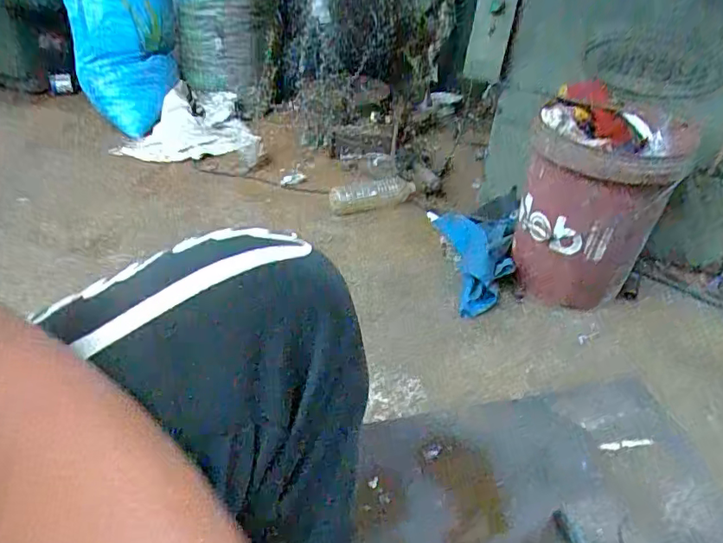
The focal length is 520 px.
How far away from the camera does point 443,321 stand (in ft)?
3.824

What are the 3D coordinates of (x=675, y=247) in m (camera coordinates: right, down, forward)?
(0.719, -0.054, 1.196)

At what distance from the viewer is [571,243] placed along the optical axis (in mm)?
1063

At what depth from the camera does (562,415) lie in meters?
0.499

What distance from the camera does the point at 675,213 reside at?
1.162 meters

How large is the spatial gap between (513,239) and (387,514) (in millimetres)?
861

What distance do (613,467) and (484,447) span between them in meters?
0.110

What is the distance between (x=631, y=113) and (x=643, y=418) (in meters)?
0.824

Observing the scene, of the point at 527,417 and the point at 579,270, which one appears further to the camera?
the point at 579,270

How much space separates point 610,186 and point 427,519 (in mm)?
768

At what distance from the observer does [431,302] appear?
46.75 inches

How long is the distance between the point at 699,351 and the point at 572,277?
291mm

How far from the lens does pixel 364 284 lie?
1.244m

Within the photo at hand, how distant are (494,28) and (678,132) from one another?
484 mm

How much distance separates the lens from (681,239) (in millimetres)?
1184

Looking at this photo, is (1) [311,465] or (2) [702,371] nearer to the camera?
(1) [311,465]

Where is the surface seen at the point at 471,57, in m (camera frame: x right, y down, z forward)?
(0.263, -0.510, 1.247)

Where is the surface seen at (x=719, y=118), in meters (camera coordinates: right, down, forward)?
(0.721, -0.307, 1.053)

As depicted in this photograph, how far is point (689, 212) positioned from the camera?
1154 mm

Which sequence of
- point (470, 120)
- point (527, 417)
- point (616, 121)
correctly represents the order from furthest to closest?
point (470, 120)
point (616, 121)
point (527, 417)

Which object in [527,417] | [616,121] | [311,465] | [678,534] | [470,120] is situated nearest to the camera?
[311,465]

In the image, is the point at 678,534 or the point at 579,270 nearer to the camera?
the point at 678,534

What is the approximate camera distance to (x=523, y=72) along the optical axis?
1.151 metres
